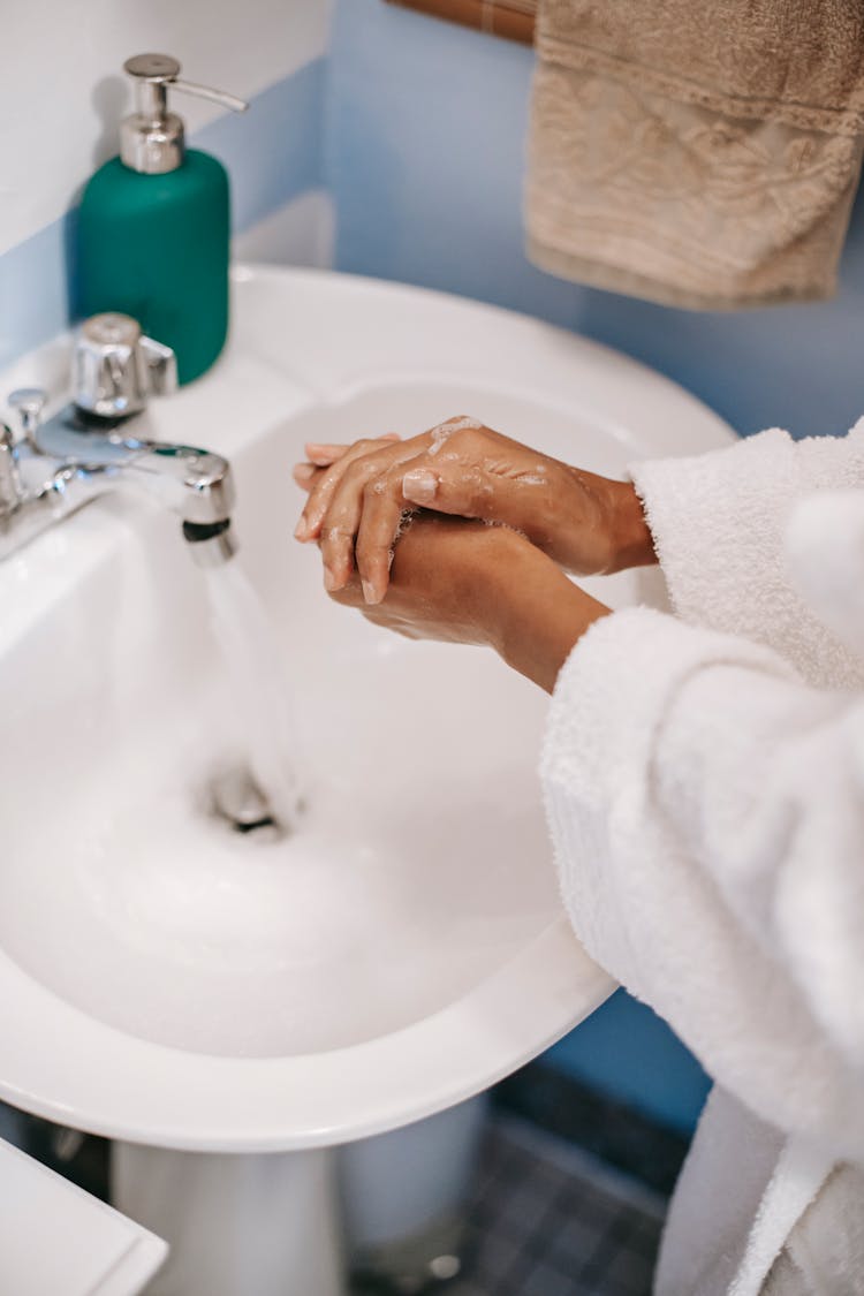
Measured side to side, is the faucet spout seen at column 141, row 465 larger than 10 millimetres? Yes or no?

Yes

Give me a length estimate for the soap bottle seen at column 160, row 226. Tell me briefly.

172 millimetres.

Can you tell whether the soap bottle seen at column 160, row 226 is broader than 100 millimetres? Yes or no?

No

